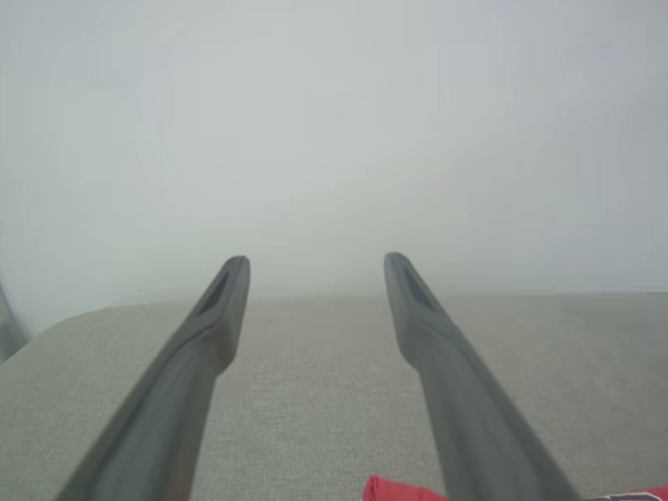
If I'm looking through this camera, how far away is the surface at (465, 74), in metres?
It's about 0.541 metres away.

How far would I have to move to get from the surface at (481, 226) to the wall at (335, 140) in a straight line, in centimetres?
About 32.2 centimetres apart.

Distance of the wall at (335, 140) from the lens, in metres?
About 0.570 metres from the camera.

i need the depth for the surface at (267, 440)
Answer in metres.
Around 0.278 metres.

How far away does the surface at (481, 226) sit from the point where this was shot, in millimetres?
About 649 millimetres.

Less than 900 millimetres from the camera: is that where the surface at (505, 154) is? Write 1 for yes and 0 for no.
1

